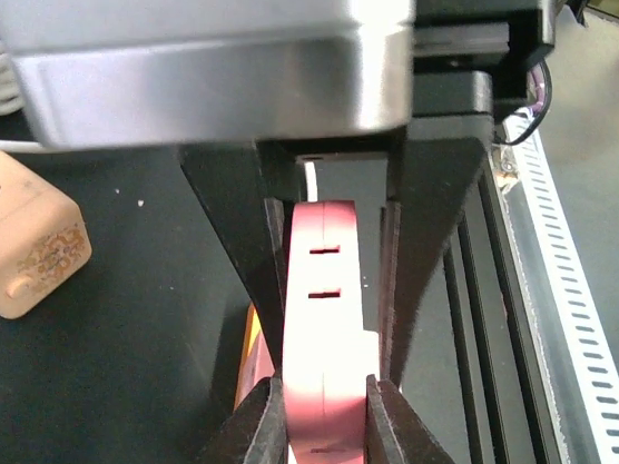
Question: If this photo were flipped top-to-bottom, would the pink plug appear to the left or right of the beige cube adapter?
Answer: right

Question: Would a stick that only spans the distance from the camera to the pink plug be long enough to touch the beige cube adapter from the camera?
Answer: no

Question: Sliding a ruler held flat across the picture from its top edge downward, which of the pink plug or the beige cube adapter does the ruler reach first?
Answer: the beige cube adapter

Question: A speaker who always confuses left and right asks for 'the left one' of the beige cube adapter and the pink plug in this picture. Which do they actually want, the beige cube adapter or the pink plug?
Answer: the pink plug

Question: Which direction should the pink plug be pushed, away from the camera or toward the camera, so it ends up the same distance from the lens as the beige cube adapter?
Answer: away from the camera

